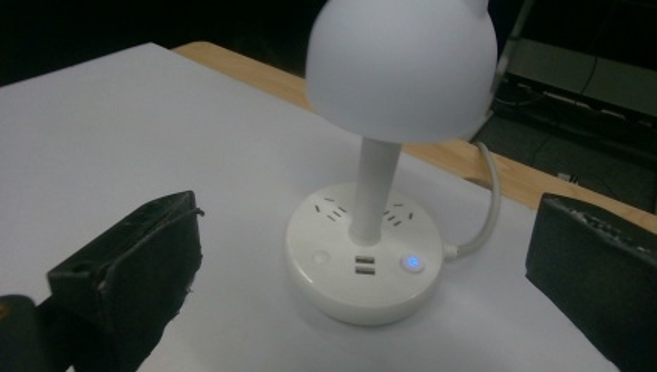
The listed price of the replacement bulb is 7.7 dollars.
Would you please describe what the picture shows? The picture shows a white desk lamp with two slots and a glowing blue button on its base, placed on a white-covered table between two dark gripper jaws.
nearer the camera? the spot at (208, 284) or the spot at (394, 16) the spot at (394, 16)
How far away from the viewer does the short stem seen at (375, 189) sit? 8.1 inches
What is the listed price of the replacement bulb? The listed price of the replacement bulb is 7.7 dollars.
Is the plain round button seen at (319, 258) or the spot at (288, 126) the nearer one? the plain round button seen at (319, 258)
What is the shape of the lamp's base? The base of the lamp is round.
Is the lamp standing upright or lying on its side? The lamp is standing upright.
